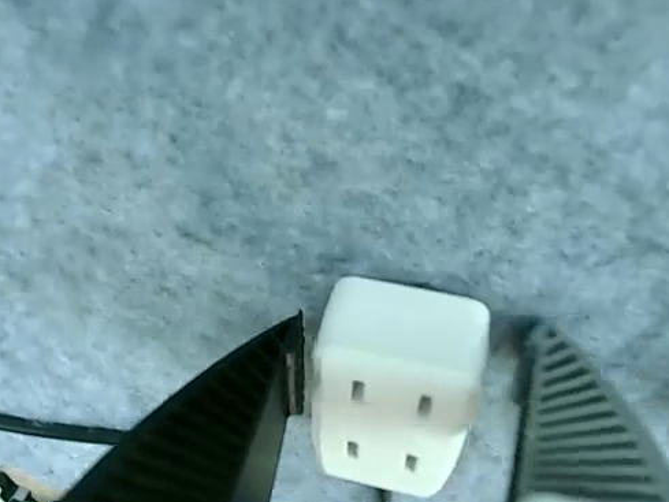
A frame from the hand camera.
**Work out which of the spot at (100, 305) and the spot at (575, 465) is closer to the camera.
[A] the spot at (575, 465) [B] the spot at (100, 305)**
[A]

**am i right that the spot at (93, 364) is further from camera than the spot at (448, 214)
[A] No [B] Yes**
[B]

**Tell me the distance from the viewpoint to the spot at (476, 405).
[A] 433mm [B] 273mm [C] 172mm [D] 108mm**
[D]

**From the camera, how far is the spot at (338, 189)?
[A] 106mm [B] 230mm**
[A]

**please estimate depth for the spot at (145, 349)
[A] 83mm [B] 24mm [C] 44mm [D] 154mm**
[D]

**how far is the spot at (100, 305) from the spot at (575, 465) in real life
[A] 179mm [B] 109mm**
[B]

**How far is the spot at (476, 405) from the spot at (93, 364)?
[A] 465mm [B] 222mm [C] 106mm [D] 51mm**
[C]

